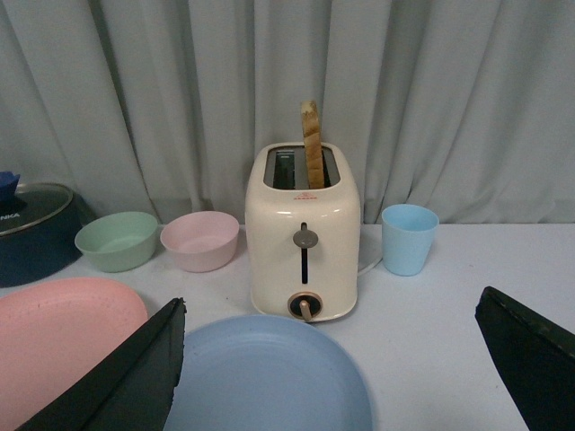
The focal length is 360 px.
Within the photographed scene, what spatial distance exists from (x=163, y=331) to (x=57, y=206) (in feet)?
1.787

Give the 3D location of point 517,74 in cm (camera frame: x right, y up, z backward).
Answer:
(31.4, 19.9, -48.5)

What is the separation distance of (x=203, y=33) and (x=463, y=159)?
41.2 centimetres

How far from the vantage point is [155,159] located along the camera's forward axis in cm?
56.4

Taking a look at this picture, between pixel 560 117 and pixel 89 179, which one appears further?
pixel 89 179

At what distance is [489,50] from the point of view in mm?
464

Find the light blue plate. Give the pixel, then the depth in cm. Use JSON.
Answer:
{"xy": [261, 378], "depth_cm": 36.6}

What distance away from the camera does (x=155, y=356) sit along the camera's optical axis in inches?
3.27

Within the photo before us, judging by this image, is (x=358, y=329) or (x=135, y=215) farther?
(x=135, y=215)

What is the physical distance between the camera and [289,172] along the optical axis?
1.561 ft

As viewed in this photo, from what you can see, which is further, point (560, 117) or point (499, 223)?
point (499, 223)

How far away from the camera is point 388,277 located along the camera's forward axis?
0.507 meters

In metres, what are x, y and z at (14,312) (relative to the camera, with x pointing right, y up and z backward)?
(-0.340, -0.116, -0.441)

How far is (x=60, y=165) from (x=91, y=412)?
63.0 cm

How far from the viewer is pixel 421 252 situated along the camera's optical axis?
0.481 m

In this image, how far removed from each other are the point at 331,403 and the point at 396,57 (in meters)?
0.430

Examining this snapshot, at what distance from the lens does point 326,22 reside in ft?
1.480

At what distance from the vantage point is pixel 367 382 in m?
0.367
